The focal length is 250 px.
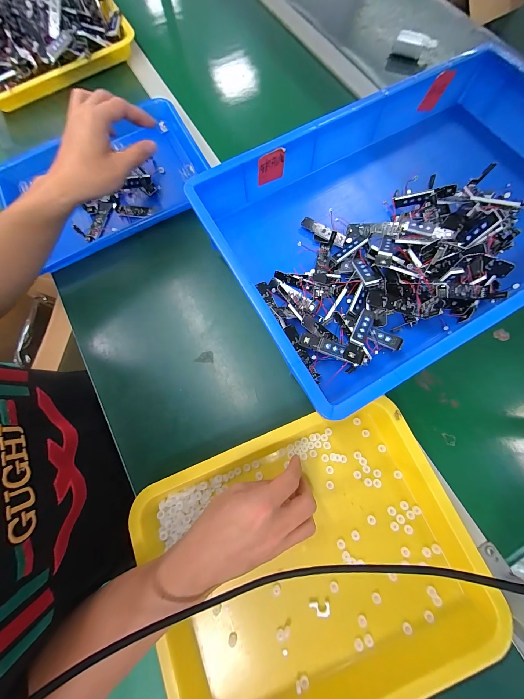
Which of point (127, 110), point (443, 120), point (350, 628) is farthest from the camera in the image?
point (443, 120)

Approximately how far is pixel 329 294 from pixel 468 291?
0.571ft

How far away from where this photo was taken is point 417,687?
0.22 metres

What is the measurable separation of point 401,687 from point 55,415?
16.63 inches

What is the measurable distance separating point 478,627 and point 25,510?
0.42m

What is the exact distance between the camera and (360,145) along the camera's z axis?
0.43m

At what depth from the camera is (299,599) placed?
0.27m

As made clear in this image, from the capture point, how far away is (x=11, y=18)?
469mm

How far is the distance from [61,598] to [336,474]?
331 millimetres

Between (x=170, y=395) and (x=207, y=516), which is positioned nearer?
(x=207, y=516)

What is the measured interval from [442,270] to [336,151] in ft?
0.88

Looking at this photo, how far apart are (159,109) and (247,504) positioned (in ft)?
2.13

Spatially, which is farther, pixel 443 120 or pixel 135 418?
pixel 443 120

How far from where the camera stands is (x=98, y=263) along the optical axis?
1.321 ft

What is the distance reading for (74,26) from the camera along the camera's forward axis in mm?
480

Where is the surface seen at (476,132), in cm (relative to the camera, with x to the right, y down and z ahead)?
(36.6, -36.9, 42.4)

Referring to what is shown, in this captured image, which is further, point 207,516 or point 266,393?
point 266,393

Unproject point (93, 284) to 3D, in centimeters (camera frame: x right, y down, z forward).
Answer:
(-26.8, -10.4, 39.6)

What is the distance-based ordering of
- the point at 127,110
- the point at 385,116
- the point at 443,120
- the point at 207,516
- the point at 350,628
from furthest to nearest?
the point at 443,120, the point at 385,116, the point at 127,110, the point at 350,628, the point at 207,516

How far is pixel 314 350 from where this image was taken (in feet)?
1.02

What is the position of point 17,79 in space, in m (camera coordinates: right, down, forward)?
(-0.481, -0.532, 0.491)

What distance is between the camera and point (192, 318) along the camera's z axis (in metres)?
0.37

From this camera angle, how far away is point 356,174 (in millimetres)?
427
